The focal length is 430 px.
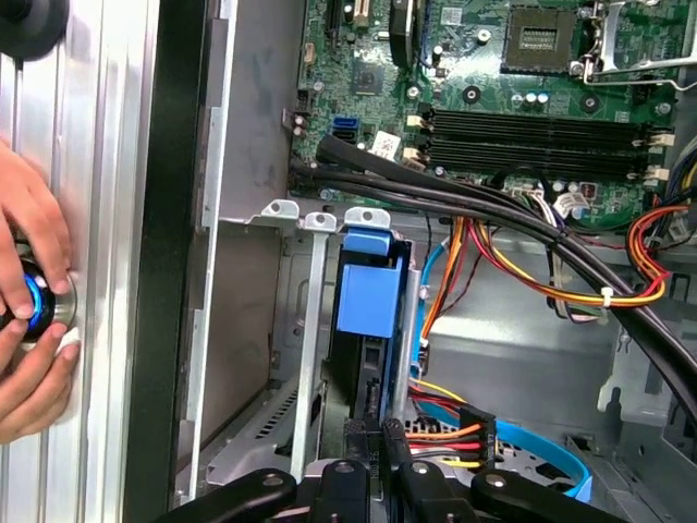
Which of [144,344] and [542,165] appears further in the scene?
[542,165]

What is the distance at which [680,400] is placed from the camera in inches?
7.28

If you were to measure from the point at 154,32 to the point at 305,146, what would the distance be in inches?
6.48

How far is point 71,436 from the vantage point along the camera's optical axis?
1.224 feet

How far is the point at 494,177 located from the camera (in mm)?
272

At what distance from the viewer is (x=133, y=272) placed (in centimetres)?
35.8

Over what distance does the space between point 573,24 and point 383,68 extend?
4.90 inches

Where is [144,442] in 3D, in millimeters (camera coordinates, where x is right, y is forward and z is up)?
(-79, 165, -68)

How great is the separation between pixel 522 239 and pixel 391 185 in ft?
0.412

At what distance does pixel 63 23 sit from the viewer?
1.153 feet

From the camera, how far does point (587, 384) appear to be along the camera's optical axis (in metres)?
0.305

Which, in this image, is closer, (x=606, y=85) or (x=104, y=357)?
(x=606, y=85)

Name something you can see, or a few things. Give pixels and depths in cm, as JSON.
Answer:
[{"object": "round blue-lit button", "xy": [37, 302], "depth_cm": 34.4}]

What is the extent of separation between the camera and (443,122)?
28.8cm

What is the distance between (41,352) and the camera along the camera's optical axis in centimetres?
34.6

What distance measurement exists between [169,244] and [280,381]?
0.640 ft

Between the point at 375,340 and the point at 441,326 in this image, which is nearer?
the point at 375,340

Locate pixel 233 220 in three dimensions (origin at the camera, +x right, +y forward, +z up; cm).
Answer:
(-4.6, 17.1, 1.8)
